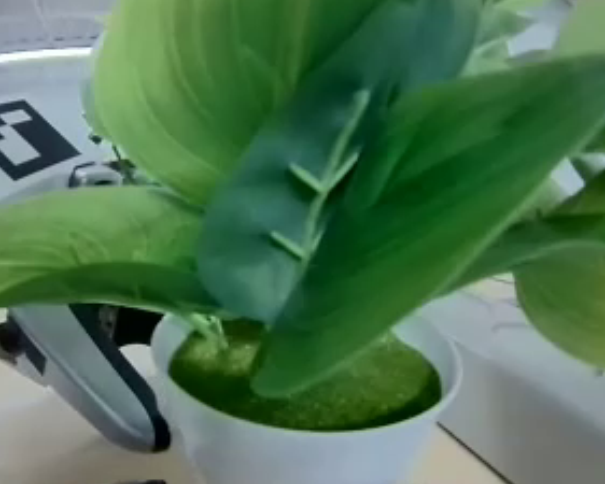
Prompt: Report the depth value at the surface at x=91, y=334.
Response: 9.4 centimeters

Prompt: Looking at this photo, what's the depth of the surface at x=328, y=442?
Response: 6.3 centimeters

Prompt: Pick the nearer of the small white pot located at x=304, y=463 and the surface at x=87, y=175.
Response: The small white pot located at x=304, y=463

